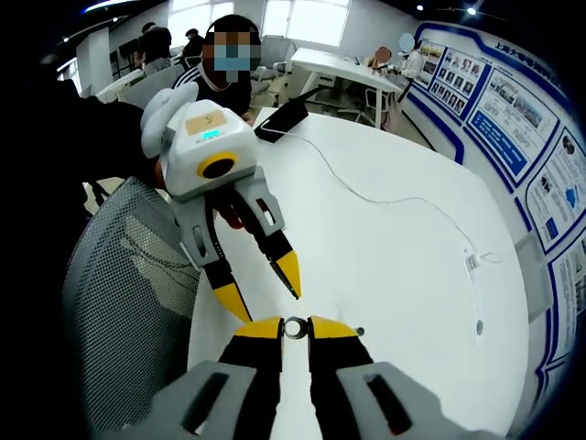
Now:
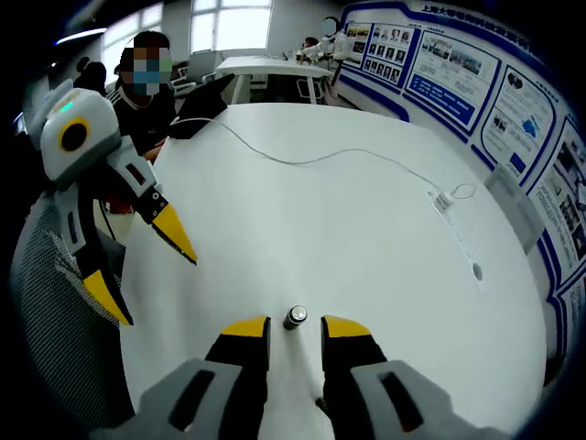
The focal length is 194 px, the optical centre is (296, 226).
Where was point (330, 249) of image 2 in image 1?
[382, 285]
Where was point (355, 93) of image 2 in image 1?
[419, 113]
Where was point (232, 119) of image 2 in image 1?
[314, 133]
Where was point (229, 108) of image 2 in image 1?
[310, 116]
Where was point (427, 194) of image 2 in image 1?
[462, 251]
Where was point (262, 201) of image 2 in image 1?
[340, 232]
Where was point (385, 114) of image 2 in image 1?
[442, 142]
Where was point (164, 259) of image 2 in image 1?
[252, 264]
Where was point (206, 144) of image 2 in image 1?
[291, 156]
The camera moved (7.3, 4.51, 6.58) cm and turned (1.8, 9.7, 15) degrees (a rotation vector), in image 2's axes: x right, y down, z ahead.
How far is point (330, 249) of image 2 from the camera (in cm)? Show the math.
Same point in image 1: (382, 285)
Lens distortion: too large to triangulate
Estimated depth ≈ 24.8 cm
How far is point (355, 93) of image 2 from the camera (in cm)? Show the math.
Same point in image 1: (419, 113)
Lens distortion: too large to triangulate
Estimated depth ≈ 286.2 cm
